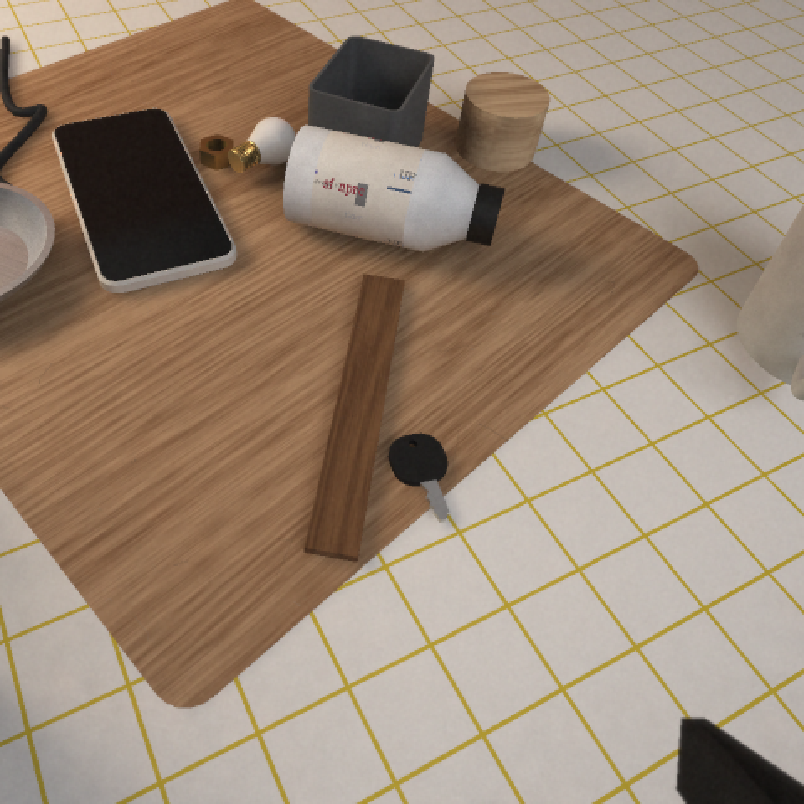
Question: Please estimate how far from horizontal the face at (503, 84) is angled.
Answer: 0°

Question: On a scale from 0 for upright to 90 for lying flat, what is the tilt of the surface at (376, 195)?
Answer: 32°

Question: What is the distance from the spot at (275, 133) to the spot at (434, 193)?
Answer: 115 mm

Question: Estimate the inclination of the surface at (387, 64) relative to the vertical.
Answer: 0°

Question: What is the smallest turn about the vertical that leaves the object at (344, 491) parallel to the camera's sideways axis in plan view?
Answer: 83°

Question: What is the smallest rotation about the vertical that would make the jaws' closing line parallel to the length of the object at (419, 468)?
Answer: 75°

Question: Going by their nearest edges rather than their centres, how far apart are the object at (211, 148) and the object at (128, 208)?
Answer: 5 mm

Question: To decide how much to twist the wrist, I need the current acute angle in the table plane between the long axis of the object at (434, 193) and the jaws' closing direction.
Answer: 17°

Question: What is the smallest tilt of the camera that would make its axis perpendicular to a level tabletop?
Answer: 38°

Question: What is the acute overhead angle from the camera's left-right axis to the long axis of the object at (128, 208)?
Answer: 64°

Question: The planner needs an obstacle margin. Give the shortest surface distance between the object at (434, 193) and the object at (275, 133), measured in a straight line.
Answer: 21 mm

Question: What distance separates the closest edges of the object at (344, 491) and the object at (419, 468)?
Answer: 5 mm

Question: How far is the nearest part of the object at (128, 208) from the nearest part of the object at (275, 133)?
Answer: 18 mm

